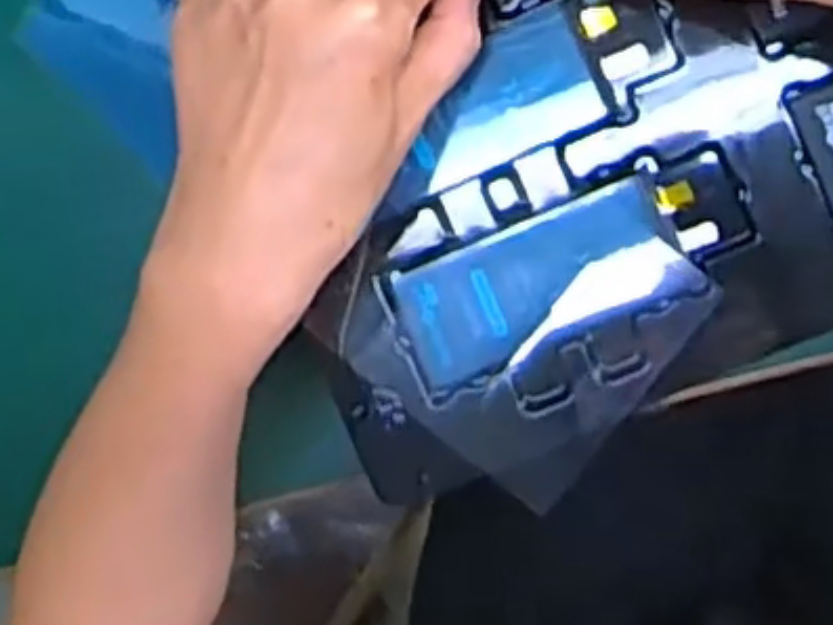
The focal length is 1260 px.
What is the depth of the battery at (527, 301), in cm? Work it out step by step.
Edge pixels: (407, 341), (672, 233)
Actual span: about 9.8 cm
Apparent span = sqrt((672 - 407)^2 + (341 - 233)^2) = 286 px
Depth = focal length * actual span / apparent span = 1260 * 9.8 / 286 = 43.2 cm
